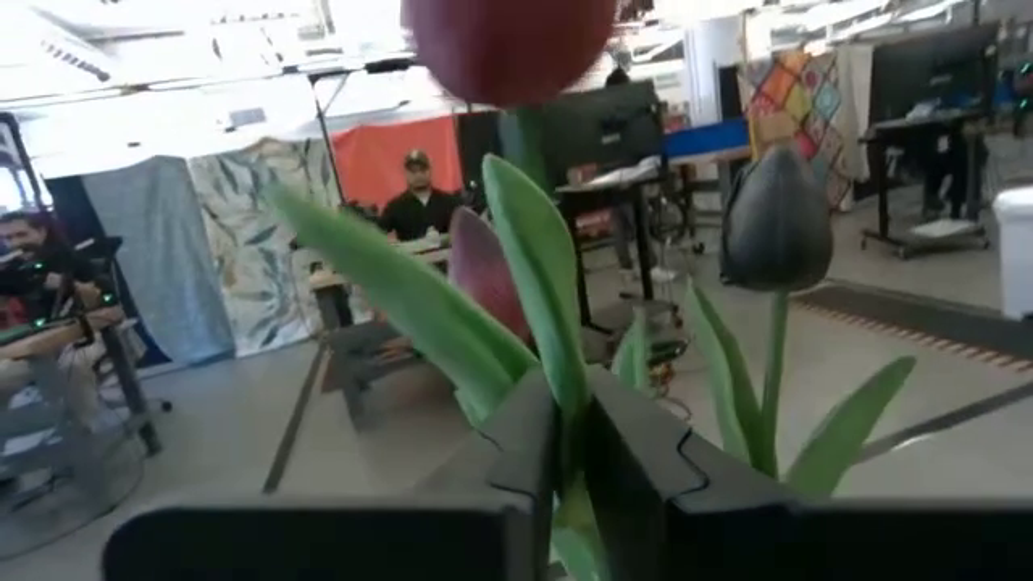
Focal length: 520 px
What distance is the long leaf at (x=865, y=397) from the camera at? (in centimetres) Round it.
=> It's roughly 16 cm from the lens.
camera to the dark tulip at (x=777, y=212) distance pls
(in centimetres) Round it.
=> That's 17 cm.
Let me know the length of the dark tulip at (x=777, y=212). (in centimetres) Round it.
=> It's 5 cm long.
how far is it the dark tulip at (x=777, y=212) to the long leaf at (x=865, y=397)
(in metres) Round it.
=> About 0.06 m.
